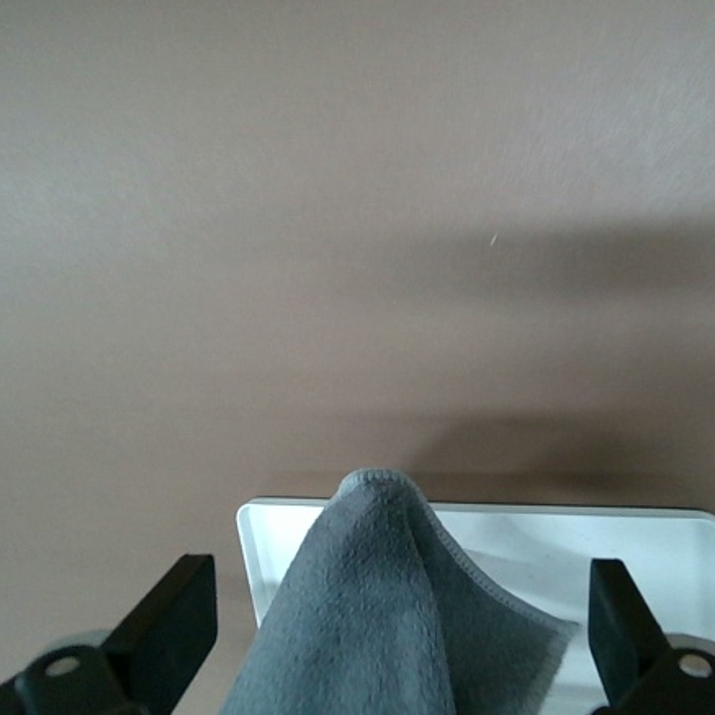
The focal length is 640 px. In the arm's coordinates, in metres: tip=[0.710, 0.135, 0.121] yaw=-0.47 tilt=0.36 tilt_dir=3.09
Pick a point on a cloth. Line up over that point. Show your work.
Cloth: pixel (375, 617)
Spot straight below the gripper: (517, 402)
Gap right in the image ≈ -0.020 m
Gap up in the image ≈ -0.034 m
Image right, in the arm's axes = (cos(yaw), sin(yaw)) = (cos(-0.47), sin(-0.47)) = (0.892, -0.453)
Image up, in the arm's axes = (-sin(yaw), cos(yaw)) = (0.453, 0.892)
Move = gap right × image right + gap up × image up = -0.020 × (0.892, -0.453) + (-0.034) × (0.453, 0.892) = (-0.033, -0.021) m
Goal = tip + move = (0.710, 0.135) + (-0.033, -0.021) = (0.677, 0.114) m
Length of the move = √((-0.033)² + (-0.021)²) = 0.039 m
Lined up before the move (within 0.02 m)? 0.039 ≥ 0.02, so no
